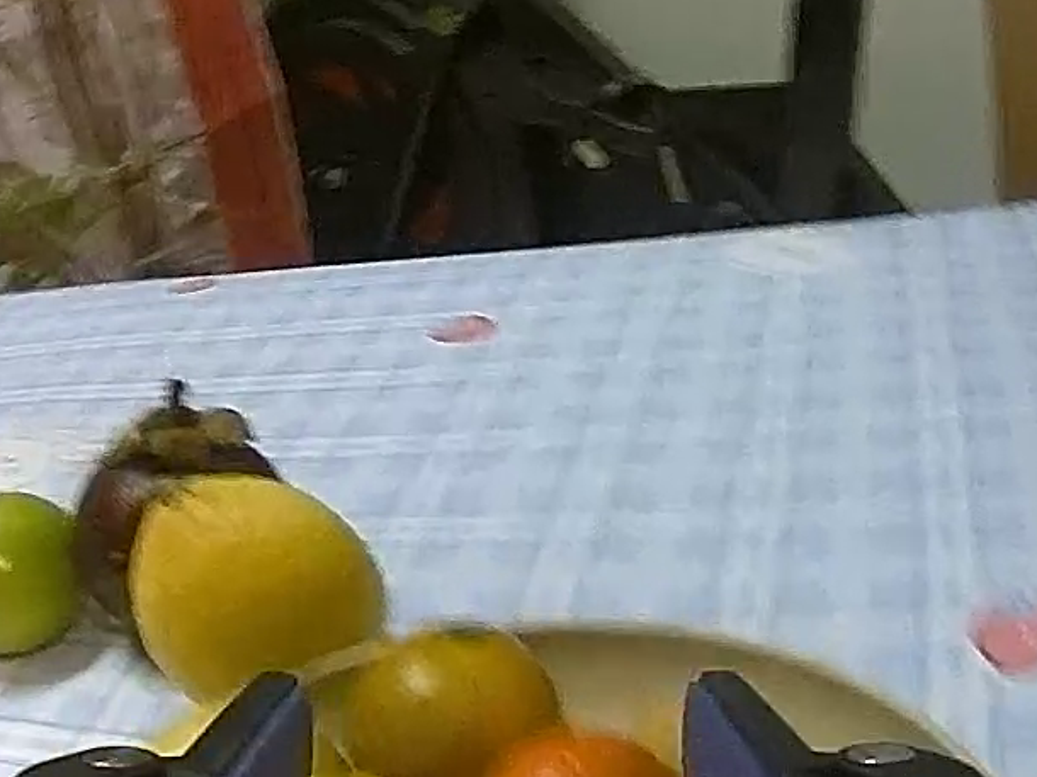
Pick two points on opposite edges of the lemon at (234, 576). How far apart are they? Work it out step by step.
Physical size ≈ 5.2 cm
Endpoints: (133, 613), (353, 533)
Apparent size = √((353 − 133)² + (613 − 533)²) = 234 px
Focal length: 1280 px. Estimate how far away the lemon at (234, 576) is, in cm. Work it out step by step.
Distance = focal length × physical size / apparent size = 1280 × 5.2 / 234 = 28.4 cm
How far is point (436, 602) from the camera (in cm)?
32.0
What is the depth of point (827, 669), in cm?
21.9
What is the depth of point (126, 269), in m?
1.211
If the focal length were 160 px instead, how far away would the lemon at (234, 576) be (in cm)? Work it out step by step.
Distance = focal length × physical size / apparent size = 160 × 5.2 / 234 = 3.6 cm
